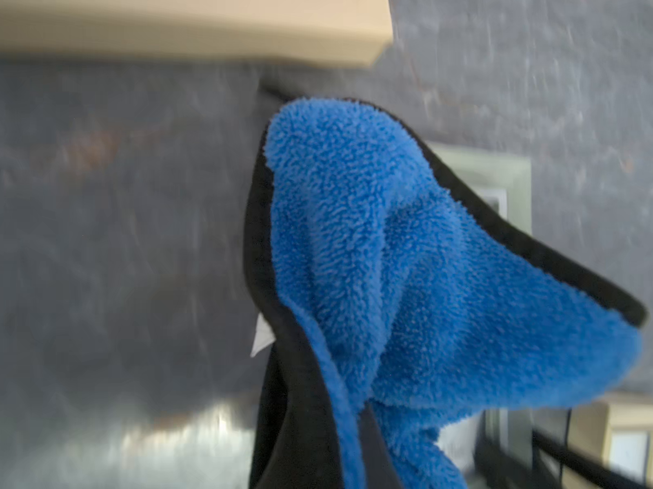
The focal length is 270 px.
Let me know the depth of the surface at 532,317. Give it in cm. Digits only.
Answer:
7.9
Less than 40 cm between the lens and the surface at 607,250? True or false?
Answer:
True.
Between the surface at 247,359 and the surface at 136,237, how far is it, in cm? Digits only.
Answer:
6.3
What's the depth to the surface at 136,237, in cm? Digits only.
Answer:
9.8
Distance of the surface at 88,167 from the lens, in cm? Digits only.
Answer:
9.2
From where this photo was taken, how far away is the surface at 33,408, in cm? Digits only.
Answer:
8.8
